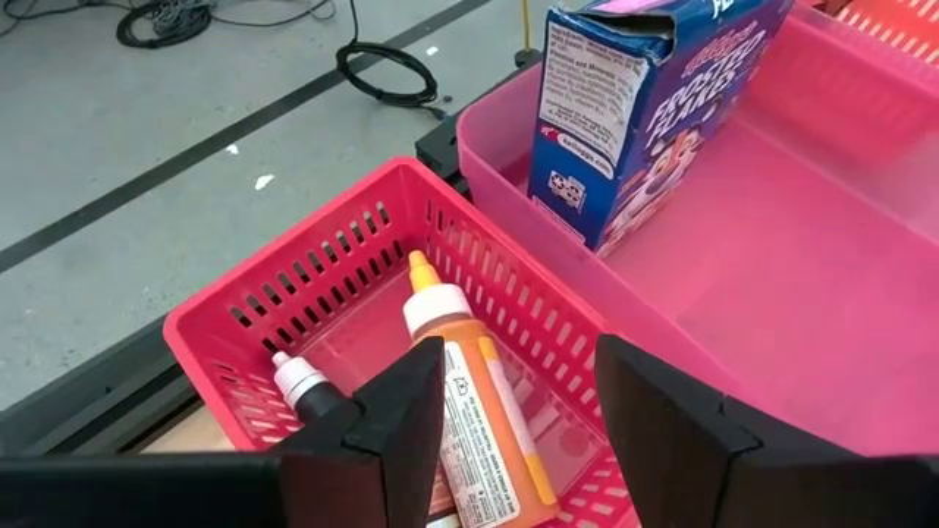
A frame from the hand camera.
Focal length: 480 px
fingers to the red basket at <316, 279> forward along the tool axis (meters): 0.09
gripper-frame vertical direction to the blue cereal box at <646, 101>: up
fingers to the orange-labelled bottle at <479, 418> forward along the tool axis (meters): 0.04
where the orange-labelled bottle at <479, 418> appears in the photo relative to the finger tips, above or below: below
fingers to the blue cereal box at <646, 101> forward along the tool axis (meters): 0.05
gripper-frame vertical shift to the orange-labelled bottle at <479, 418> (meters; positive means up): -0.05
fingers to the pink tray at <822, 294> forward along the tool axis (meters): 0.11
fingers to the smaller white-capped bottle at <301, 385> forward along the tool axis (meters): 0.07
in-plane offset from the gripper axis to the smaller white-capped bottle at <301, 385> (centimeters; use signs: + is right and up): (-8, -5)
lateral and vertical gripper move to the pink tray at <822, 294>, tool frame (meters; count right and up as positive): (0.16, -0.03)
